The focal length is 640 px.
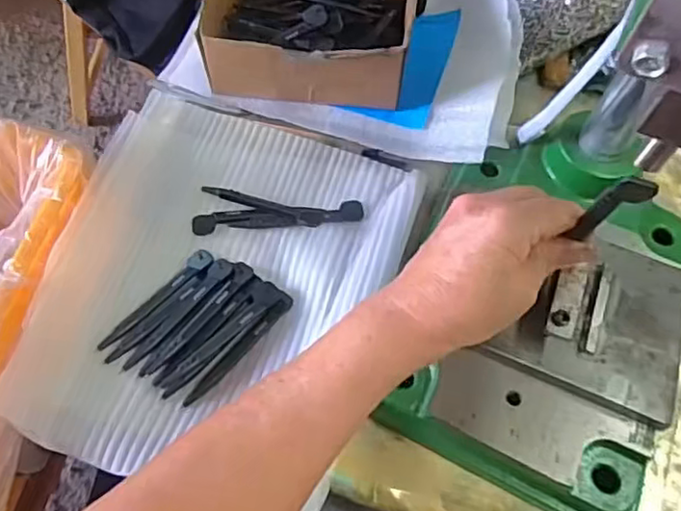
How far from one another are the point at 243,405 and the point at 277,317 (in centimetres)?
13.2

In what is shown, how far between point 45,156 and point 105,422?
0.648 ft

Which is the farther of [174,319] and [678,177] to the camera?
[678,177]

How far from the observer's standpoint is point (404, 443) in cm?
41.6

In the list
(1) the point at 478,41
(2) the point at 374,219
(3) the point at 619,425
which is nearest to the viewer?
(3) the point at 619,425

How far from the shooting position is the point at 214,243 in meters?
0.465

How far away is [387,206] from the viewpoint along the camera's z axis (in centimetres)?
47.8

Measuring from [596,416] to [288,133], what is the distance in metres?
0.288

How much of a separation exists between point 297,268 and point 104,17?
0.497m

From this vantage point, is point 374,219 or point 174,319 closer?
point 174,319

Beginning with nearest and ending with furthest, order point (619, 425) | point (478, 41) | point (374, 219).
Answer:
point (619, 425)
point (374, 219)
point (478, 41)

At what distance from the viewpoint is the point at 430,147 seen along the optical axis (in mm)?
493

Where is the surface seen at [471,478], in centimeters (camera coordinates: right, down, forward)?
(7.3, 12.8, 41.0)

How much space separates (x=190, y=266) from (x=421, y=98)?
22.7cm

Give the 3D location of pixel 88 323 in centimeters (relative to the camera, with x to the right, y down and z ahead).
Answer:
(-17.2, 4.5, 42.3)

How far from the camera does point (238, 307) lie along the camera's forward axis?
436 millimetres

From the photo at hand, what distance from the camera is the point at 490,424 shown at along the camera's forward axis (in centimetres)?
39.2

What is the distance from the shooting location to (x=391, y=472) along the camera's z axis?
1.337 ft

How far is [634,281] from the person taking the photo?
1.388 feet

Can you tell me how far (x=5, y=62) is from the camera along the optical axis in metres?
1.145

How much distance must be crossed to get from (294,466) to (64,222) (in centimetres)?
24.7

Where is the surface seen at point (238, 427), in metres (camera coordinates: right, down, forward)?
(-0.048, 0.076, 0.298)
